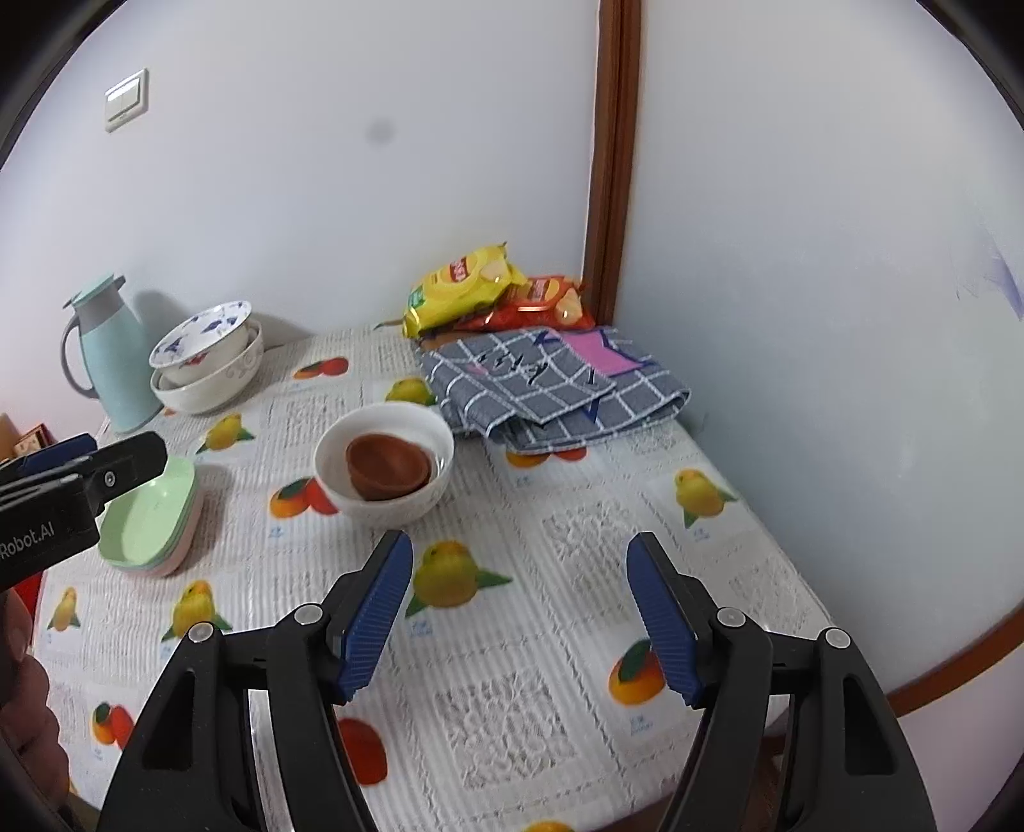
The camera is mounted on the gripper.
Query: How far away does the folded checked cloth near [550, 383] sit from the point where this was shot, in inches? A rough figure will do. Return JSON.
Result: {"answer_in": 17}
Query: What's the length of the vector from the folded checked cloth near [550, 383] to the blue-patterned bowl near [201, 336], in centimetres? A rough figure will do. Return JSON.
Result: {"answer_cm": 55}
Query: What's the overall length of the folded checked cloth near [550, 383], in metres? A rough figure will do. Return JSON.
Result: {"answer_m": 0.27}
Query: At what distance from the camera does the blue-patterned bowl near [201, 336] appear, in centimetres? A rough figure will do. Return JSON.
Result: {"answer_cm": 46}
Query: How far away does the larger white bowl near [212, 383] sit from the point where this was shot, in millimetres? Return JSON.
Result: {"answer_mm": 380}
